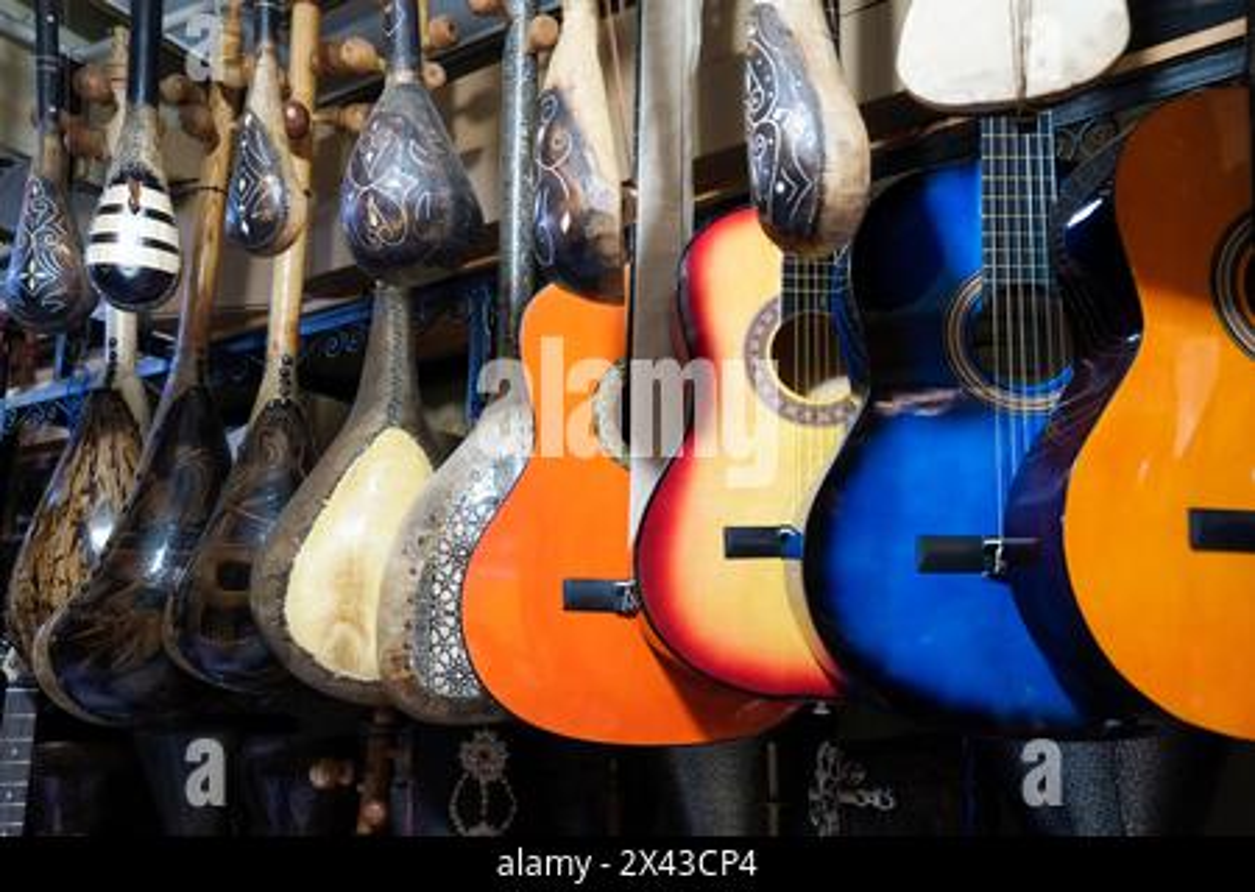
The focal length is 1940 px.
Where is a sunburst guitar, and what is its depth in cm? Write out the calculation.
Pixel: (748, 466)
Opposite edges: (732, 684), (754, 216)
Size in pixels = √((754 − 732)² + (684 − 216)²) = 469 px
Actual size ≈ 45.0 cm
Depth = focal length × actual size / size in pixels = 1940 × 45.0 / 469 = 186.1 cm
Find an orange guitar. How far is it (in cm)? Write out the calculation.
Pixel: (581, 567)
Opposite edges: (536, 299), (609, 740)
Size in pixels = √((609 − 536)² + (740 − 299)²) = 447 px
Actual size ≈ 44.3 cm
Depth = focal length × actual size / size in pixels = 1940 × 44.3 / 447 = 192.3 cm
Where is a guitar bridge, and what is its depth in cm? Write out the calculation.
Pixel: (971, 553)
Opposite edges: (916, 556), (1036, 553)
Size in pixels = √((1036 − 916)² + (556 − 553)²) = 120 px
Actual size ≈ 10.5 cm
Depth = focal length × actual size / size in pixels = 1940 × 10.5 / 120 = 169.8 cm
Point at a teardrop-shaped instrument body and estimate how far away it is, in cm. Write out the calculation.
Pixel: (347, 522)
Opposite edges: (308, 684), (402, 294)
Size in pixels = √((402 − 308)² + (684 − 294)²) = 401 px
Actual size ≈ 43.7 cm
Depth = focal length × actual size / size in pixels = 1940 × 43.7 / 401 = 211.4 cm
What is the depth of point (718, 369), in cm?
192.3
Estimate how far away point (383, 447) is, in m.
2.185
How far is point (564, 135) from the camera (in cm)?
180.7
